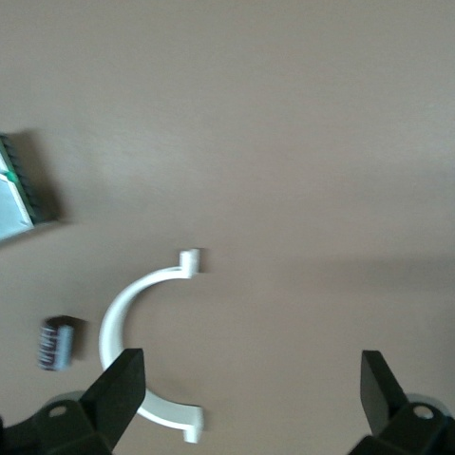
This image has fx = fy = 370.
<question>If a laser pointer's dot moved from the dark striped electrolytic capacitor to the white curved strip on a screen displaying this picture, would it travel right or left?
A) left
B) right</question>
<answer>B</answer>
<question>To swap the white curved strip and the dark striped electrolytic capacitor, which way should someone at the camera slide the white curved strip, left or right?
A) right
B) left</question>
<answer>B</answer>
